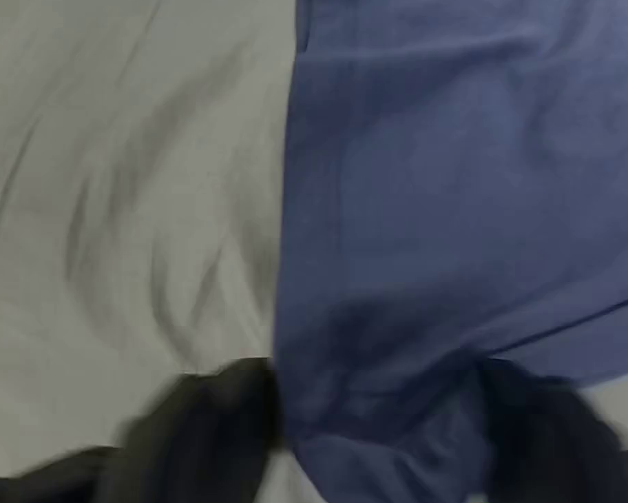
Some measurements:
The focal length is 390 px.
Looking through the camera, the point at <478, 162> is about 12.5 cm away.
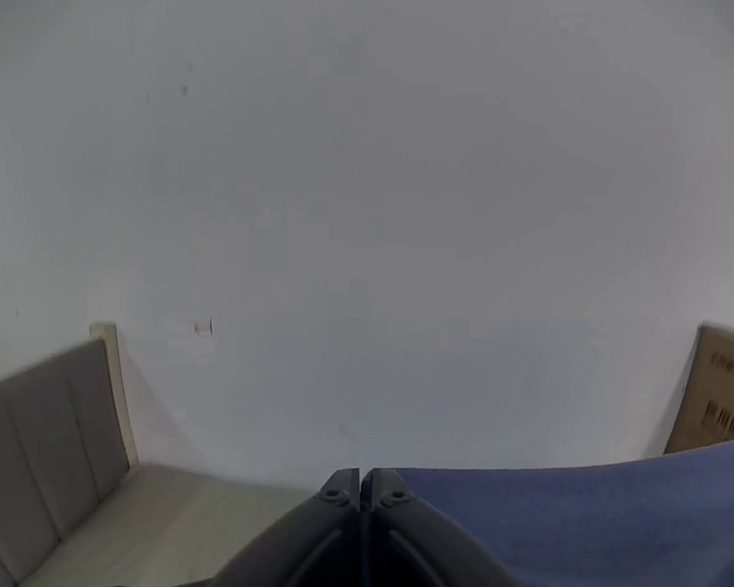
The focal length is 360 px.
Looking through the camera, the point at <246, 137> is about 68.7 cm away.
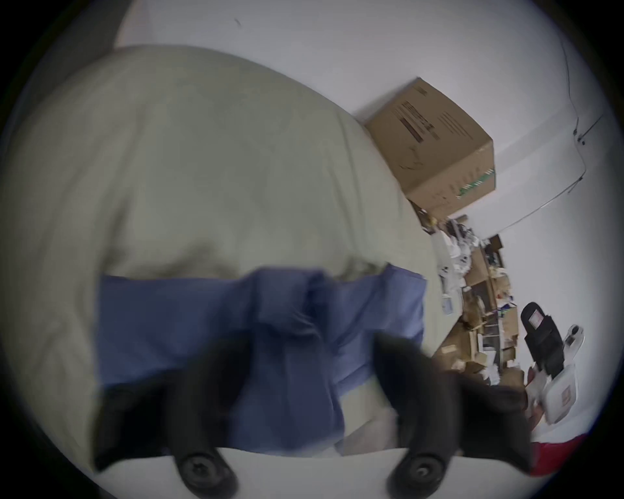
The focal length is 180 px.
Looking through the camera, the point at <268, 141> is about 29.0 cm away.
